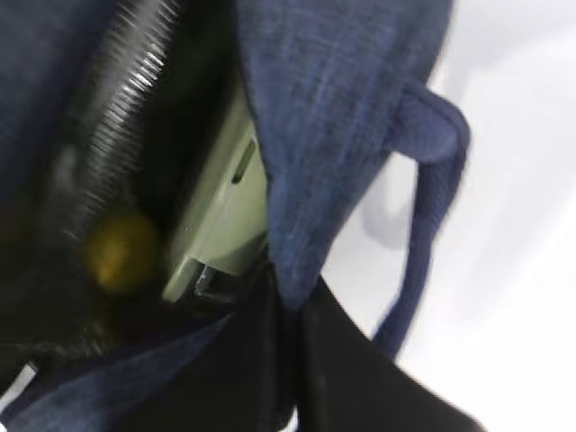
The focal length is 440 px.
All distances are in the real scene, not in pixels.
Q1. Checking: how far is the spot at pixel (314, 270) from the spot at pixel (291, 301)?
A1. 10 mm

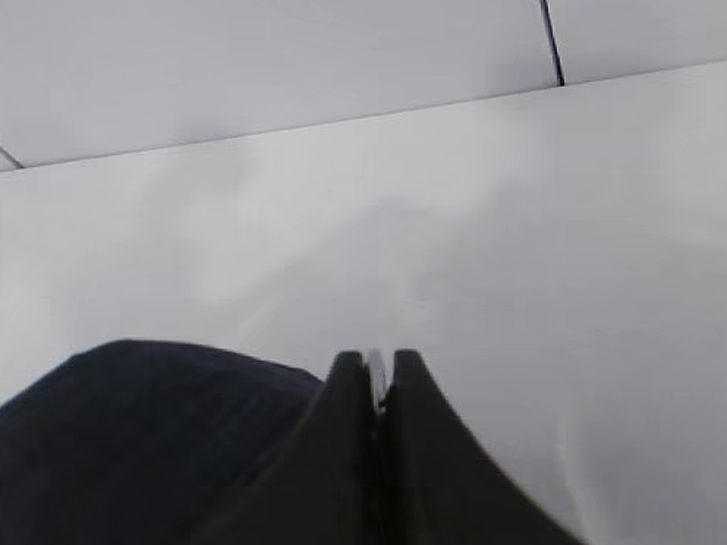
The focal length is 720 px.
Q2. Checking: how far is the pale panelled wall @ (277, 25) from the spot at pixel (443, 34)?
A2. 98 mm

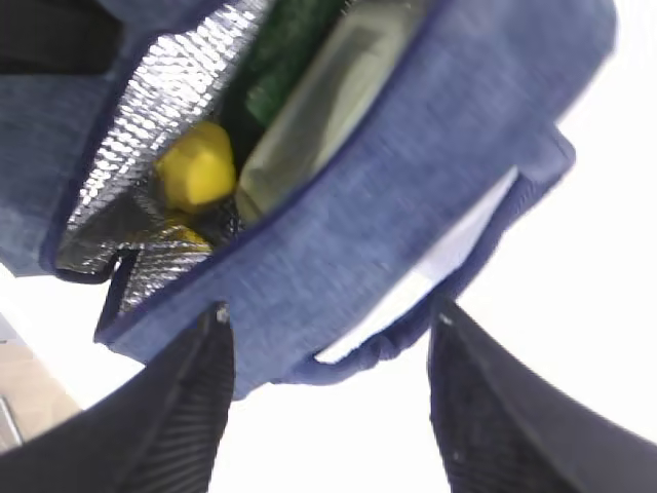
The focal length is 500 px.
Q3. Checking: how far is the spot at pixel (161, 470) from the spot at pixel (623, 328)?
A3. 229 mm

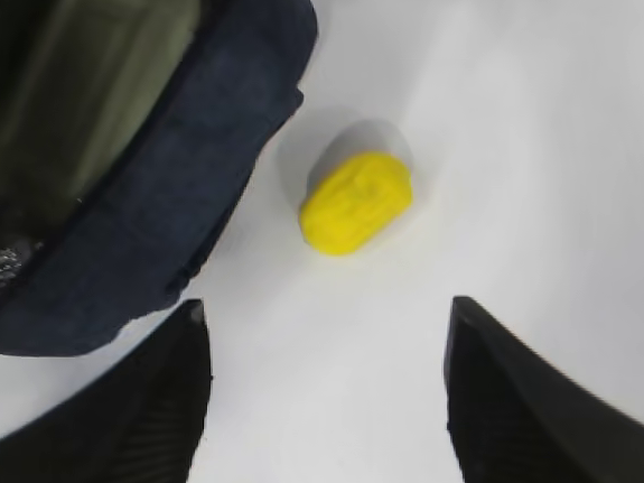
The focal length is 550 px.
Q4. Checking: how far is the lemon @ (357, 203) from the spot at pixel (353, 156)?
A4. 55 mm

